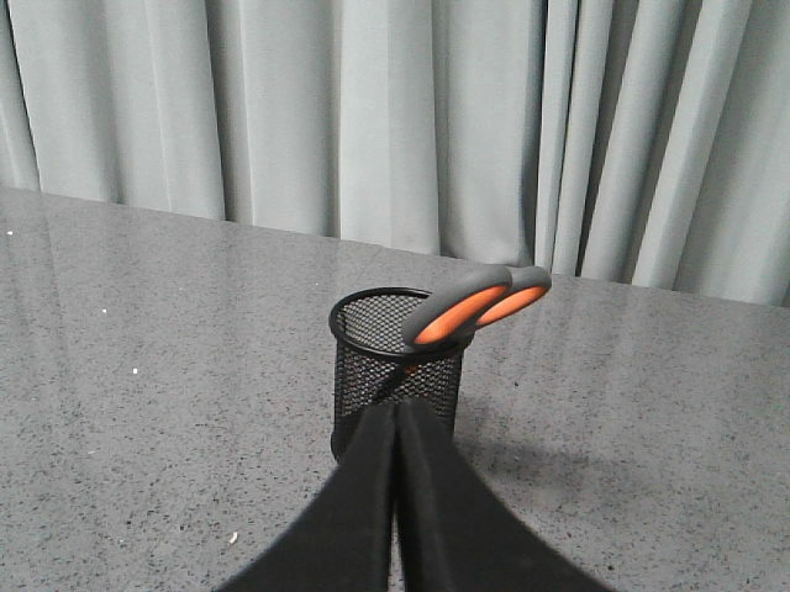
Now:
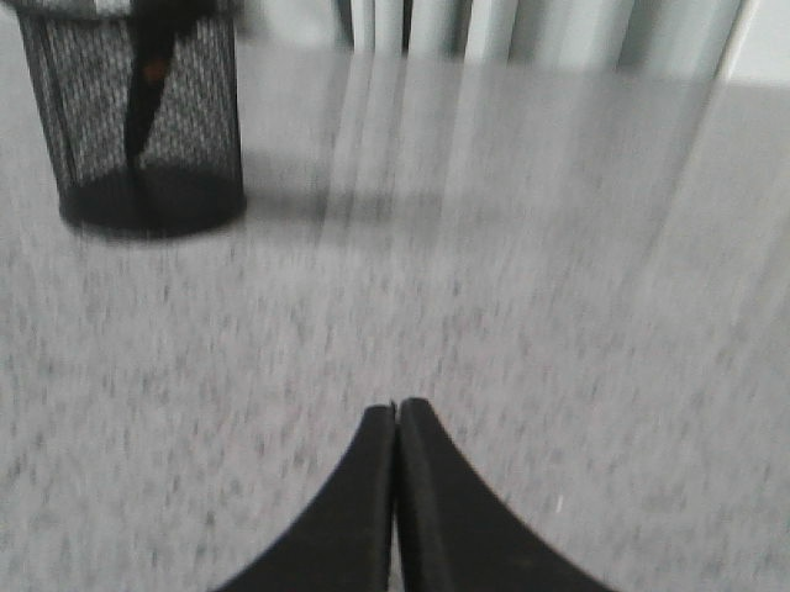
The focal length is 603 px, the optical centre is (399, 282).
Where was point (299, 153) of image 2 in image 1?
[486, 402]
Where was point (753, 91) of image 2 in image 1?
out of view
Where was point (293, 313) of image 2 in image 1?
hidden
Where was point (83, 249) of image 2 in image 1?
hidden
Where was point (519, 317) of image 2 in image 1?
out of view
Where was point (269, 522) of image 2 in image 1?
out of view
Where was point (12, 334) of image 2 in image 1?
hidden
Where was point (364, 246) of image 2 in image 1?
[537, 511]
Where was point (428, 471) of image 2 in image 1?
on the gripper
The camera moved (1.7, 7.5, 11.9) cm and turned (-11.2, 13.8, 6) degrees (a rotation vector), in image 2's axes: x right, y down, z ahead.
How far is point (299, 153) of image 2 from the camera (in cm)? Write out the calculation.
Same point in image 1: (486, 402)
Lens distortion: small
Corrected for the turn = (486, 402) rotated by (11.2, -13.8, -6) degrees = (345, 280)
Shift in y = 280 - 153 = 127 px
Pixels from centre = 280 - 282 = -2 px
Depth = (focal length × move down - pixels from centre × move ahead) / shift = (603 × 7.5 - (-2) × 11.9) / 127 = (4522.5 - (-23.8)) / 127 = 4546.3 / 127 = 35.8 cm
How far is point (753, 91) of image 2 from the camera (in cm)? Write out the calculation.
Same point in image 1: out of view, so can't triangulate
Depth ≈ 60.5 cm
